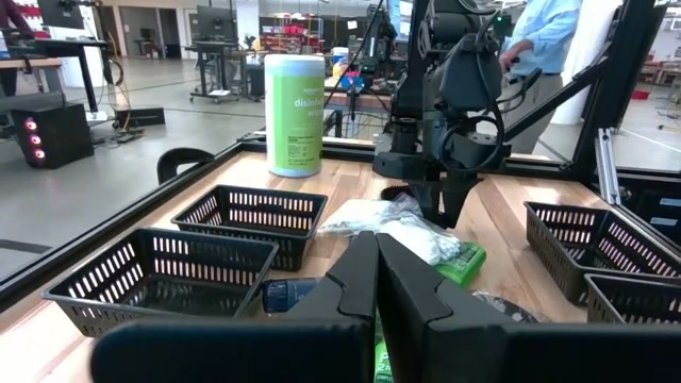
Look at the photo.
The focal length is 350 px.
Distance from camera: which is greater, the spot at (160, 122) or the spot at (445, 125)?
The spot at (160, 122), by depth.

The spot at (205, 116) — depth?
It's about 14.7 feet away.

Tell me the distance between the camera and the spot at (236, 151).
2.6 feet or so.

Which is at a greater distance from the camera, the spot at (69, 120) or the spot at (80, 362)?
The spot at (69, 120), it's more distant.

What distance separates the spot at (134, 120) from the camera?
12.8 feet from the camera.

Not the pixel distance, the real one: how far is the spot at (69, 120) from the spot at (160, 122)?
Roughly 4.4 feet.

